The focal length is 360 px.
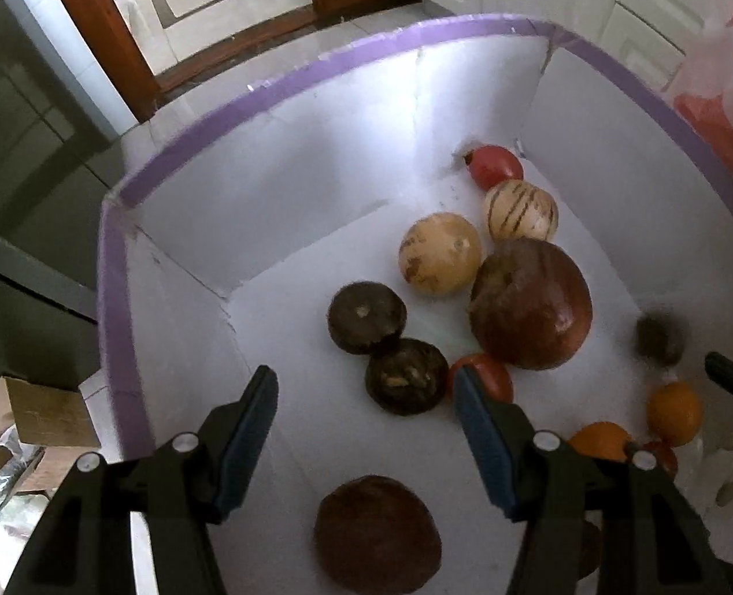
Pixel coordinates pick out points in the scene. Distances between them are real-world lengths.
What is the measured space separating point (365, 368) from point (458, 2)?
1183mm

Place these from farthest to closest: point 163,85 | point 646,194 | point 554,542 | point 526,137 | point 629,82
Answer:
point 163,85 → point 526,137 → point 646,194 → point 629,82 → point 554,542

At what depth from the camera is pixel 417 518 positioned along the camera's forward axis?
5.27 inches

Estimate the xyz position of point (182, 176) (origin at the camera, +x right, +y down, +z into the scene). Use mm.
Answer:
(-74, -48, 123)

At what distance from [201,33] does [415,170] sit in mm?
1535

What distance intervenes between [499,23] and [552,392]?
0.672 ft

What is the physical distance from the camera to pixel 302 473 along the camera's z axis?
17.6 cm

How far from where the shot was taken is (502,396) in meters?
0.160

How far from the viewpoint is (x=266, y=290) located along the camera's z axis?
0.689 feet

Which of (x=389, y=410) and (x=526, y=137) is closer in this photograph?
(x=389, y=410)

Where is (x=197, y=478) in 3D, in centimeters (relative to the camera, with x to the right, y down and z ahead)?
(-3.8, 4.1, 6.6)

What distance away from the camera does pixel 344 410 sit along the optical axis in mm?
187

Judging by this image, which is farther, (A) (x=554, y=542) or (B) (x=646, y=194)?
(B) (x=646, y=194)

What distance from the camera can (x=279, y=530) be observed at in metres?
0.126

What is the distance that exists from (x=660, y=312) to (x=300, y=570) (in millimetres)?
252

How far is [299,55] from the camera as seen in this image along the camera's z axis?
3.182 feet

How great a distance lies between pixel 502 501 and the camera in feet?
0.229

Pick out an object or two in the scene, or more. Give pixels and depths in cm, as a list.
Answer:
- white purple-rimmed box (276, 84): 11.9 cm
- small dark fruit (659, 339): 18.4 cm
- dull brown round fruit (376, 537): 12.7 cm
